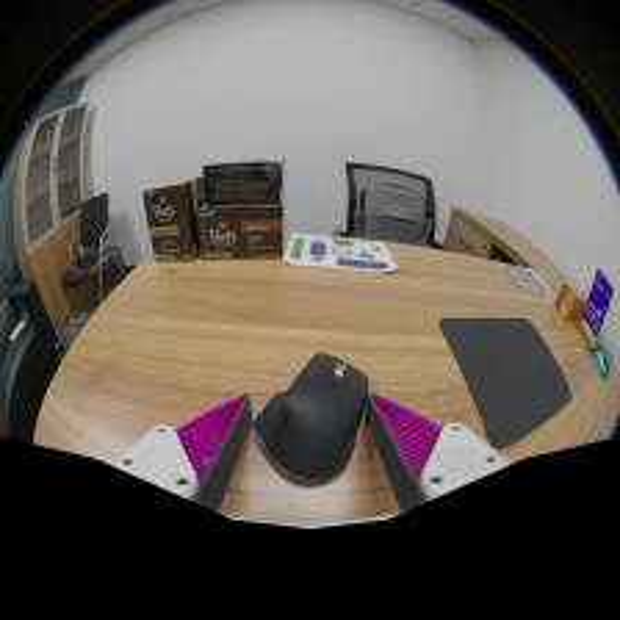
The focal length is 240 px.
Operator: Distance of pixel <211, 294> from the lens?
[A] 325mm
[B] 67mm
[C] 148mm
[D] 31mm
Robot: [A] 325mm
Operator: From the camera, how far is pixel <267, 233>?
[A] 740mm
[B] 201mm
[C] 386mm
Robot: [C] 386mm
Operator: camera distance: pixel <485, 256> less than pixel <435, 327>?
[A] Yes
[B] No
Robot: [B] No
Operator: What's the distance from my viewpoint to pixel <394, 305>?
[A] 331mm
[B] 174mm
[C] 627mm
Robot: [A] 331mm
